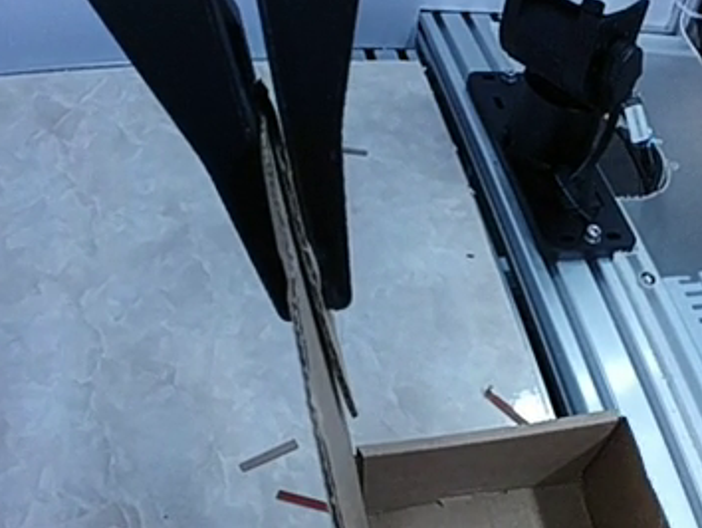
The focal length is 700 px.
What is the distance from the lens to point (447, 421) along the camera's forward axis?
354 millimetres

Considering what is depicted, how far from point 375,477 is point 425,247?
0.20 metres

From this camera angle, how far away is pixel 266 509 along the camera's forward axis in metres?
0.31

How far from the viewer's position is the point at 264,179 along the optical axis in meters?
0.11

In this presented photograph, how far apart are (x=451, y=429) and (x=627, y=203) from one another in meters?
0.23

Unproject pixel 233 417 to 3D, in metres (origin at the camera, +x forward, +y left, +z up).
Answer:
(0.345, 0.060, -0.077)

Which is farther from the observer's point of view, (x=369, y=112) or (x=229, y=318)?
(x=369, y=112)

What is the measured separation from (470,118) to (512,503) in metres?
0.32

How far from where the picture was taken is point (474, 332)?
1.293 feet

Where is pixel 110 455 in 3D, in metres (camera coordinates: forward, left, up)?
(0.323, 0.119, -0.094)

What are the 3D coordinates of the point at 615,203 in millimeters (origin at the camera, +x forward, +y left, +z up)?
(462, -183, 41)

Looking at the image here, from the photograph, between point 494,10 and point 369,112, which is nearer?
point 369,112

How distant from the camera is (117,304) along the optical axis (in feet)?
1.26

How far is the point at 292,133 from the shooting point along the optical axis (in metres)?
0.11

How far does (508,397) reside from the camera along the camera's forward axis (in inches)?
14.43

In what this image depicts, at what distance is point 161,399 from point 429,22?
1.452ft

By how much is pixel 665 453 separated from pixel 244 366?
0.767 ft

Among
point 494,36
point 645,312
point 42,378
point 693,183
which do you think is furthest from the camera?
point 494,36

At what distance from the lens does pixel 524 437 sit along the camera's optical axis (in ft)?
0.83

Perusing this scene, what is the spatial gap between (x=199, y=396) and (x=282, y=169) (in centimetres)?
26.3

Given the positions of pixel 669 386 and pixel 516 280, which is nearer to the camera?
pixel 669 386

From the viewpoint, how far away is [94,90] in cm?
51.5

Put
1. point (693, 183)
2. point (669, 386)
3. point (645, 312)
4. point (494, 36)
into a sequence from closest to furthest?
point (669, 386)
point (645, 312)
point (693, 183)
point (494, 36)
